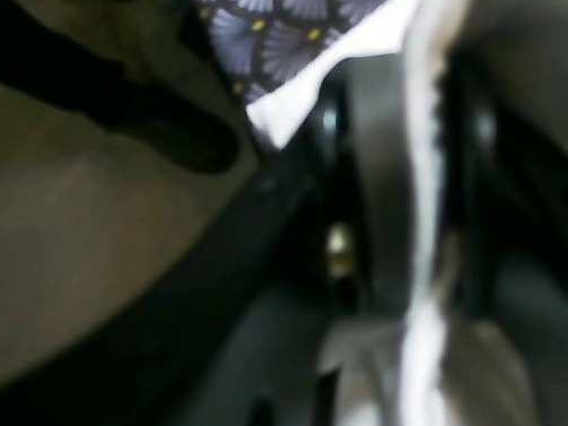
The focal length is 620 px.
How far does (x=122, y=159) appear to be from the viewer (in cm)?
130.7

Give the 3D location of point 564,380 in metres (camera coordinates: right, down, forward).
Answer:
(0.033, 0.020, 0.070)

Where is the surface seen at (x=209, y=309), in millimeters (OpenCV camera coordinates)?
(-7, 10, 69)

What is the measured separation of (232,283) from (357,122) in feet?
0.115

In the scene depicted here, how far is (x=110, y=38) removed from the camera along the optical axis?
1329 mm

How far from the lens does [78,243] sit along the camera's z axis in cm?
134.4

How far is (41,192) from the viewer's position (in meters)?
1.400

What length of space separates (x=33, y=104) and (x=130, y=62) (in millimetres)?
260

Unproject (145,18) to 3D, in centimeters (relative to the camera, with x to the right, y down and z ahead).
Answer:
(-26.6, -38.8, 128.7)

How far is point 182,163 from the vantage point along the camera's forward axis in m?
1.199

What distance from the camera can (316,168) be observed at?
0.090 m

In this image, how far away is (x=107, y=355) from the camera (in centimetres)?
6.4

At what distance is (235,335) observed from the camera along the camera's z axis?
0.217 ft

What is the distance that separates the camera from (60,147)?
1386 mm
